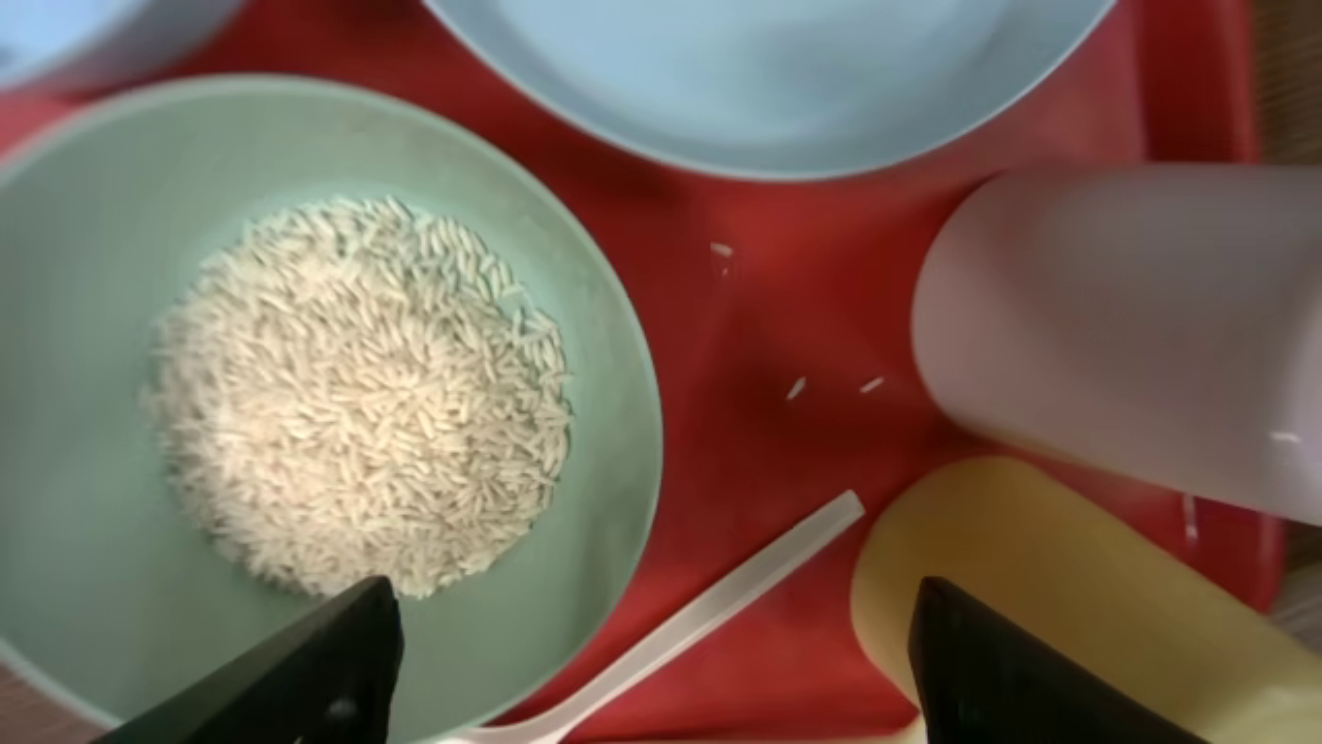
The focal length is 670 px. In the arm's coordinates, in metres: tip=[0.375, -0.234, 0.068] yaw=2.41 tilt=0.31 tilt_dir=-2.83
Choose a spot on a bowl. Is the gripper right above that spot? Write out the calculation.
Bowl: at (135, 189)
Spot straight below the gripper: (627, 511)
Gap right in the image ≈ -0.084 m
Gap up in the image ≈ 0.060 m
Image right, in the arm's axes = (cos(yaw), sin(yaw)) = (cos(2.41), sin(2.41)) = (-0.744, 0.668)
Image up, in the arm's axes = (-sin(yaw), cos(yaw)) = (-0.668, -0.744)
Move = gap right · image right + gap up · image up = -0.084 · (-0.744, 0.668) + 0.060 · (-0.668, -0.744) = (0.022, -0.101) m
Goal = tip + move = (0.375, -0.234) + (0.022, -0.101) = (0.397, -0.335) m
Distance to move = √(0.022² + (-0.101)²) = 0.103 m
Lined up (within 0.02 m)? 0.103 ≥ 0.02, so no
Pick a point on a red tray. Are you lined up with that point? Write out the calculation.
Red tray: at (765, 319)
Spot straight below the gripper: (627, 511)
Gap right in the image ≈ 0.039 m
Gap up in the image ≈ 0.033 m
Image right, in the arm's axes = (cos(yaw), sin(yaw)) = (cos(2.41), sin(2.41)) = (-0.744, 0.668)
Image up, in the arm's axes = (-sin(yaw), cos(yaw)) = (-0.668, -0.744)
Move = gap right · image right + gap up · image up = 0.039 · (-0.744, 0.668) + 0.033 · (-0.668, -0.744) = (-0.051, 0.002) m
Goal = tip + move = (0.375, -0.234) + (-0.051, 0.002) = (0.324, -0.232) m
Distance to move = √((-0.051)² + 0.002²) = 0.051 m
Lined up (within 0.02 m)? 0.051 ≥ 0.02, so no
